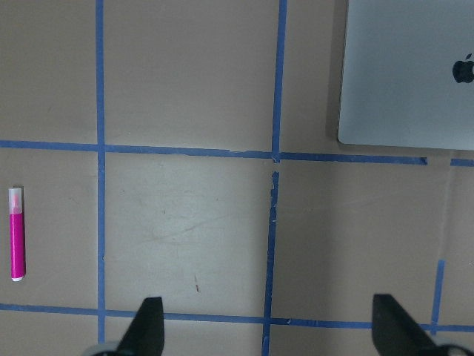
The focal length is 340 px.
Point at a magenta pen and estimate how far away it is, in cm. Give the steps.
Location: (17, 233)
Edges: (15, 187), (18, 280)
Apparent size = sqrt((18 - 15)^2 + (280 - 187)^2) = 93 px
True size ≈ 13.4 cm
Depth = focal length * true size / apparent size = 340 * 13.4 / 93 = 49.0 cm
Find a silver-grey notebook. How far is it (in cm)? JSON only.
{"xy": [407, 75], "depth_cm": 44.6}
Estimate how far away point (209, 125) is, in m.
0.467
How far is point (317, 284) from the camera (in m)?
0.491
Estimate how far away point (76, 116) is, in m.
0.468
